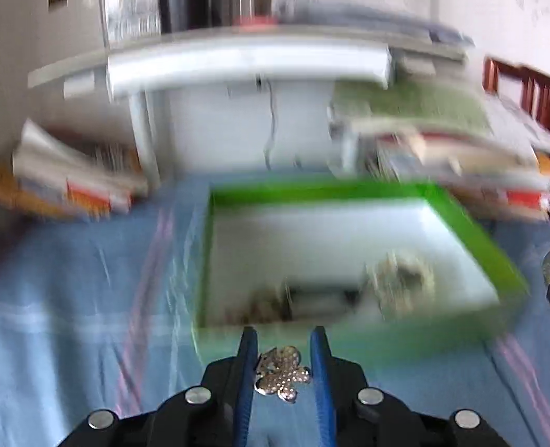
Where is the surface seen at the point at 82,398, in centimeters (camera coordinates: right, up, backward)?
(-16.8, -14.6, -20.8)

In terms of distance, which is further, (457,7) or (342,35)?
(457,7)

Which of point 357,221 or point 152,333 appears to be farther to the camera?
point 357,221

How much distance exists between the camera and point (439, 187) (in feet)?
1.161

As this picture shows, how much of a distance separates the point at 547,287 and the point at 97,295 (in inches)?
15.80

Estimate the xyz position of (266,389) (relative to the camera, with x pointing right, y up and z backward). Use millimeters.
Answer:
(-3, -58, -103)

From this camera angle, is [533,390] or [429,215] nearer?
[533,390]

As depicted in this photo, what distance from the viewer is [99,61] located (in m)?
0.223

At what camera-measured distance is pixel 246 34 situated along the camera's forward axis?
0.231 metres

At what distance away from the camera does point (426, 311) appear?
274 mm

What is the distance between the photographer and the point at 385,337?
0.657ft

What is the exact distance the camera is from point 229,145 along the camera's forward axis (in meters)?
0.577

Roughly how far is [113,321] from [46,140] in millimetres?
260

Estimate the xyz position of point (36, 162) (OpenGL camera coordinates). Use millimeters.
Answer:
(-324, 92, -342)

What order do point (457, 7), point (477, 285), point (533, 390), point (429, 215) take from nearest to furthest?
point (533, 390) → point (477, 285) → point (429, 215) → point (457, 7)

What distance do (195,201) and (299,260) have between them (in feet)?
0.676

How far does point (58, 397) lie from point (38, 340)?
0.081 meters

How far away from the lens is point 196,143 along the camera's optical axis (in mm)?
565

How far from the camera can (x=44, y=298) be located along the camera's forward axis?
301mm

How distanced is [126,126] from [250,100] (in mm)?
227

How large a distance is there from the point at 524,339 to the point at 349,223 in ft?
0.809

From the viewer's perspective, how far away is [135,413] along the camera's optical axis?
0.204 meters

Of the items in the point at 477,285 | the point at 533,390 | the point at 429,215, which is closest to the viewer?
the point at 533,390
